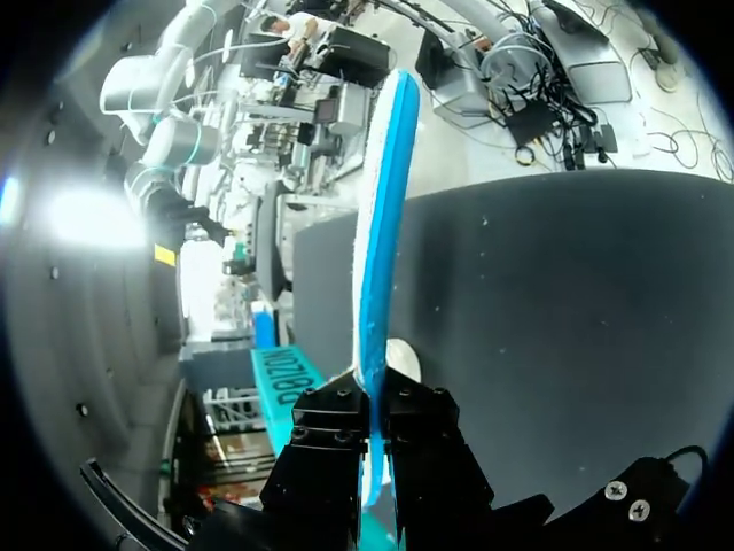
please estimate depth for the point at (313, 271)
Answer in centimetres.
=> It's roughly 58.6 cm from the lens.
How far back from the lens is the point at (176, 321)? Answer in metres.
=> Close to 3.805 m.
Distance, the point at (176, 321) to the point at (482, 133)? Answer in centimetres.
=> Around 569.3 cm.
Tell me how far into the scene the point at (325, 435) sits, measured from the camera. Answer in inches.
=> 2.8 in.
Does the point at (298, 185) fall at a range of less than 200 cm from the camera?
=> No
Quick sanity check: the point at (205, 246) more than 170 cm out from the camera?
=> Yes
